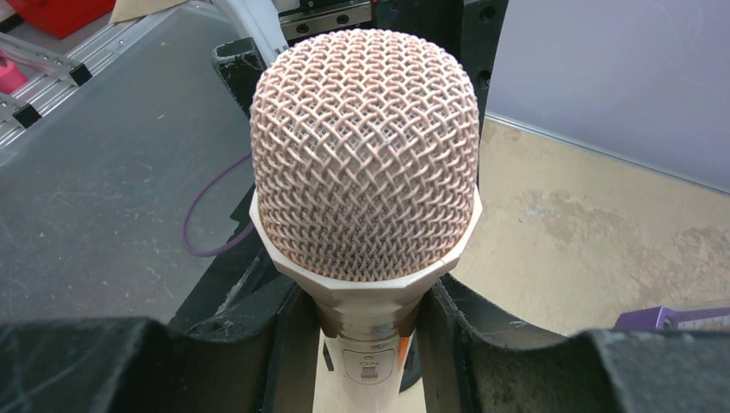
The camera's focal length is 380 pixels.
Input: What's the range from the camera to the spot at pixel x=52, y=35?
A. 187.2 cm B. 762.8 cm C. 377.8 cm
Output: A
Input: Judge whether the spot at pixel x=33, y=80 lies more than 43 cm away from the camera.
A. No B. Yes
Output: B
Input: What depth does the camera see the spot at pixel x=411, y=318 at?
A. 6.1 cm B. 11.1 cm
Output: B
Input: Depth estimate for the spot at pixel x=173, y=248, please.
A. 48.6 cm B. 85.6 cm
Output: A
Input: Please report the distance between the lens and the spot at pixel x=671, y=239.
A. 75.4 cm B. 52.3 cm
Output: B
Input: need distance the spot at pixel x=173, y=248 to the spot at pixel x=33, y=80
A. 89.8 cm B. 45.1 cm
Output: B
